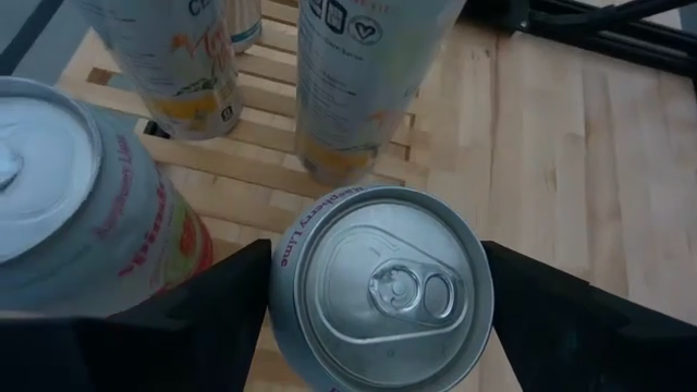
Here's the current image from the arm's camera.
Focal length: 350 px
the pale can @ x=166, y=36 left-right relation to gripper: left
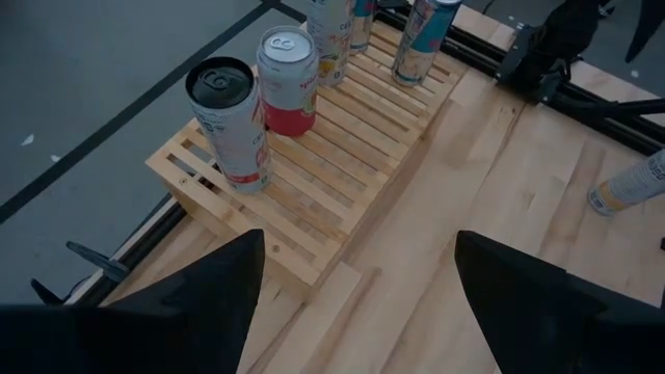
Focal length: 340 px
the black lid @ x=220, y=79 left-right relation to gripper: left
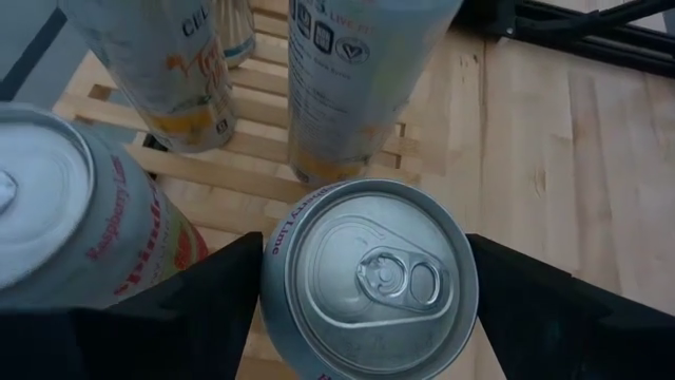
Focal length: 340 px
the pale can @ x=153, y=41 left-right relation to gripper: left
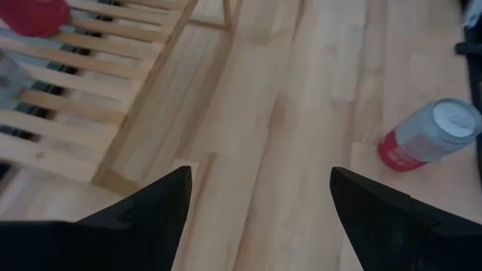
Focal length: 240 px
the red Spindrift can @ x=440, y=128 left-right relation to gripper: right
